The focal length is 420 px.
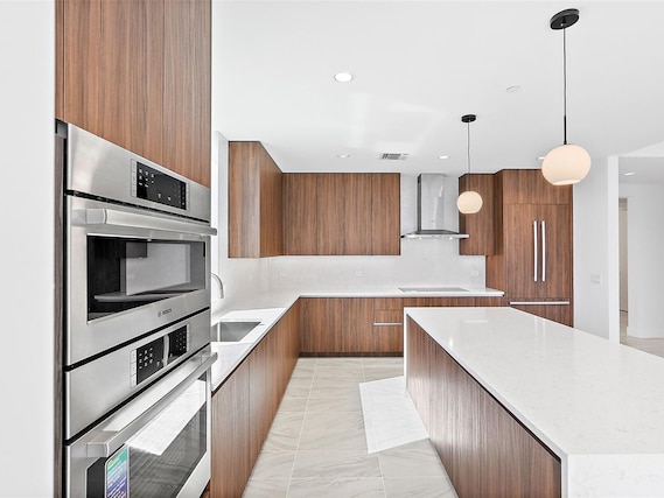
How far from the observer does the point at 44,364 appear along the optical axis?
51cm

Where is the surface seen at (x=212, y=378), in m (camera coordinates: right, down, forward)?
(-0.46, 0.50, 1.64)

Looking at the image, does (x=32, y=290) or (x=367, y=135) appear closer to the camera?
(x=32, y=290)

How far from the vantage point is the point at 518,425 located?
1.32m

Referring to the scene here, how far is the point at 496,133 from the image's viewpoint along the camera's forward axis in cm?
376

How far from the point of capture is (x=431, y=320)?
297 centimetres

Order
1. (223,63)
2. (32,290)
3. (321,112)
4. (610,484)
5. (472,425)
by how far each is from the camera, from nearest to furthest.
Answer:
(32,290) < (610,484) < (472,425) < (223,63) < (321,112)

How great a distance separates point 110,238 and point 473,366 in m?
1.47

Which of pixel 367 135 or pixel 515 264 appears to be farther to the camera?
pixel 515 264

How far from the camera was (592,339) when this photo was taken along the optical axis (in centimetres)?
219

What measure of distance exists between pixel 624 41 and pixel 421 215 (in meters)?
3.62

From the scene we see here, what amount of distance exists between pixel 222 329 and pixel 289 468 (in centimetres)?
109

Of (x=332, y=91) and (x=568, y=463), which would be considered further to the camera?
(x=332, y=91)

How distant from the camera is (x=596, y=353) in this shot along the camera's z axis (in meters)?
1.89

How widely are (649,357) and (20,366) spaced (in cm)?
225

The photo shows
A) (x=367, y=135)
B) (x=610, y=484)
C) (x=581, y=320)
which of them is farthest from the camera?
(x=581, y=320)

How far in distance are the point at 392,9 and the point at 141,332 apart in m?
1.71

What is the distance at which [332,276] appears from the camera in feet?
19.6

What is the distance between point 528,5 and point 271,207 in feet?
11.0

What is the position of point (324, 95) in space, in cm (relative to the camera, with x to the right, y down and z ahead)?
(-5, -104, 284)

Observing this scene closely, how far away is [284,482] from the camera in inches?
94.6

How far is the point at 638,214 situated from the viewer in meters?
6.44

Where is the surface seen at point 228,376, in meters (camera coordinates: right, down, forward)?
(-0.44, 0.54, 1.80)
